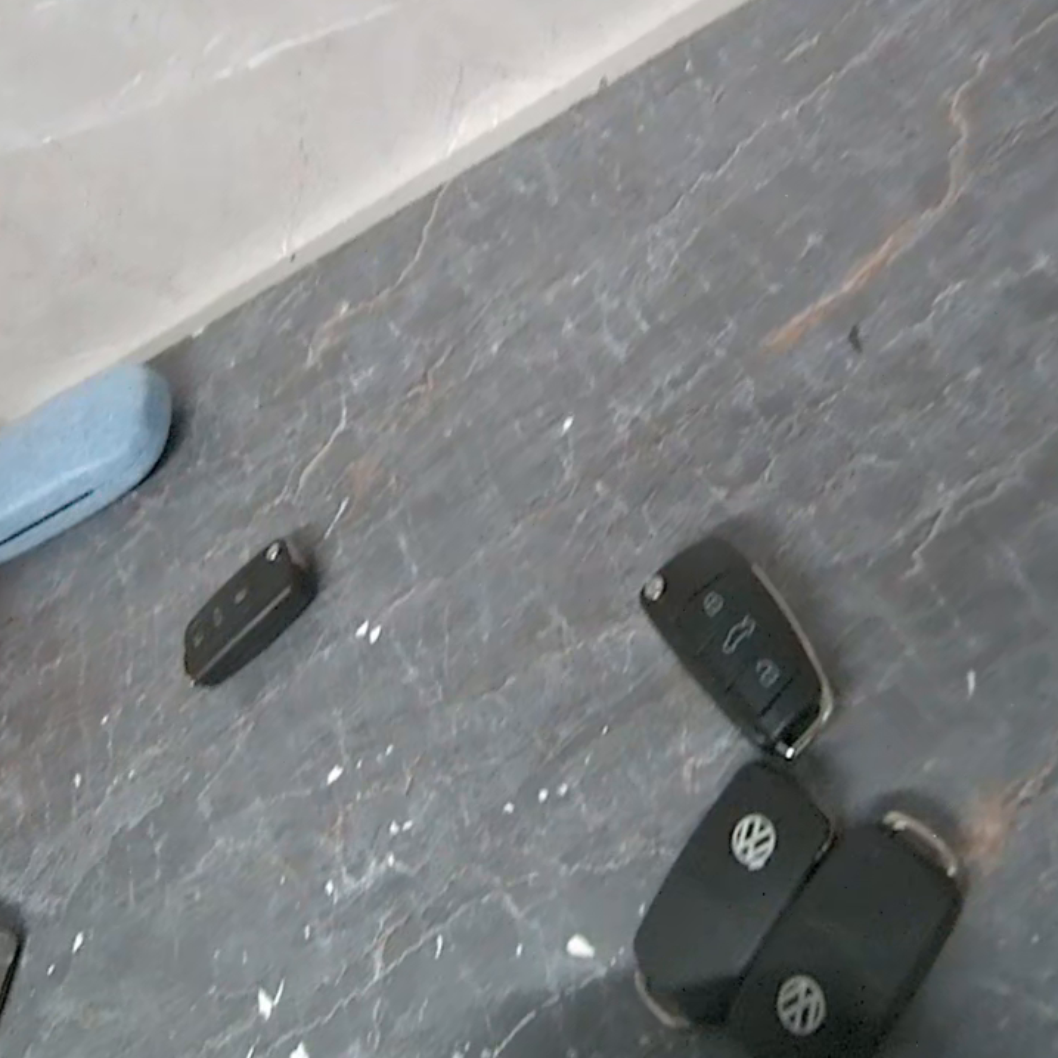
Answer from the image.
[request] what length is the black car key at (710, 602)
Reply in plain English.
[reply] Probably 6.8 cm.
[request] Give your best guess for how wide the black car key at (710, 602) is. Reply in plain English.
[reply] 3.3 cm, roughly.
[request] Please tell me the depth of the black car key at (710, 602) as seen from the camera. Reply in plain English.
[reply] It's about 30.0 cm away.
